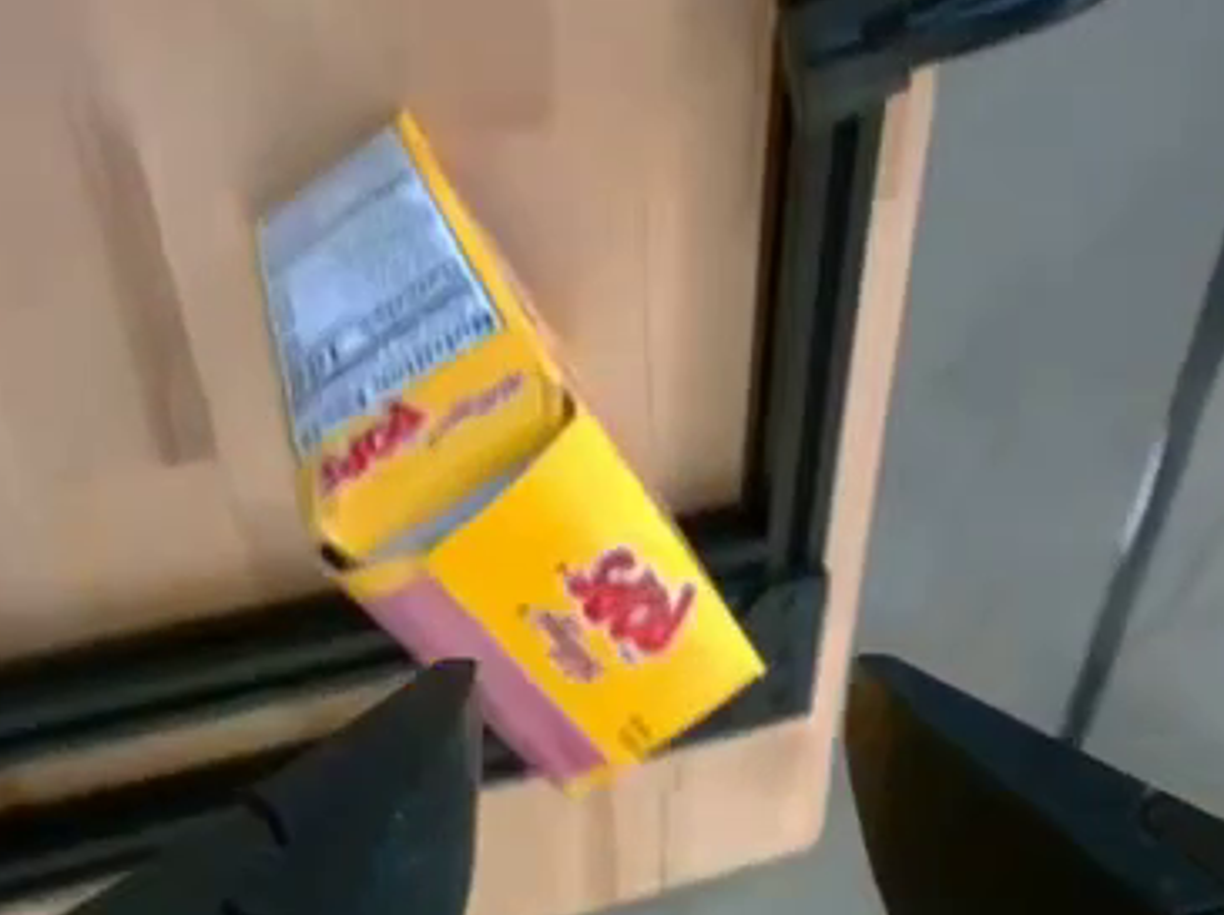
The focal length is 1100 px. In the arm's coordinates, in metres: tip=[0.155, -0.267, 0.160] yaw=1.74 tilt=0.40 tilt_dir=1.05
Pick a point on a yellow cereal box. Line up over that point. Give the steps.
Yellow cereal box: at (504, 547)
Spot straight below the gripper: (568, 494)
Offset right in the picture ~ -0.008 m
Offset up in the picture ~ -0.007 m
Picture right, in the arm's axes = (cos(yaw), sin(yaw)) = (cos(1.74), sin(1.74)) = (-0.168, 0.986)
Picture up, in the arm's axes = (-sin(yaw), cos(yaw)) = (-0.986, -0.168)
Move = offset right * picture right + offset up * picture up = -0.008 * (-0.168, 0.986) + (-0.007) * (-0.986, -0.168) = (0.008, -0.007) m
Goal = tip + move = (0.155, -0.267) + (0.008, -0.007) = (0.163, -0.274) m
Length of the move = sqrt(0.008**2 + (-0.007)**2) = 0.011 m
Lined up before moving (within 0.02 m)? 0.011 < 0.02, so yes
